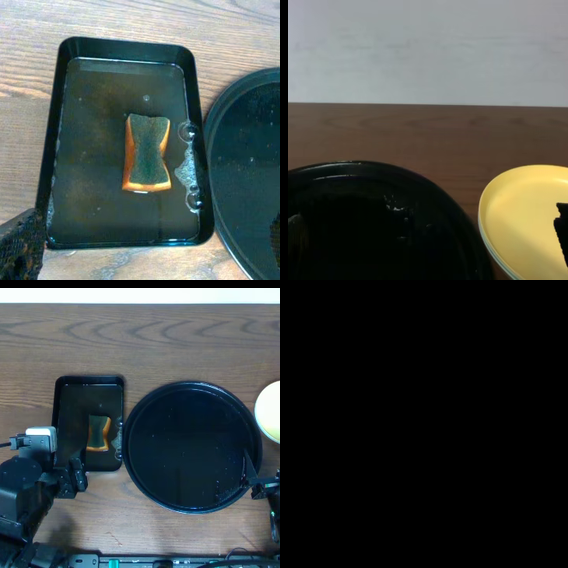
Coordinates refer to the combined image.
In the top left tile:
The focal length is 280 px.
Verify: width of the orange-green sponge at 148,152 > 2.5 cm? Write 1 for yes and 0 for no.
1

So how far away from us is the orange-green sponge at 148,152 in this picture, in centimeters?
33.2 cm

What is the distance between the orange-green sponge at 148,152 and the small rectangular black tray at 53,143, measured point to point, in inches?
4.5 in

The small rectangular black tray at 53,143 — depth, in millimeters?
336 mm

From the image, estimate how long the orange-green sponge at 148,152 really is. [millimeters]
93 mm

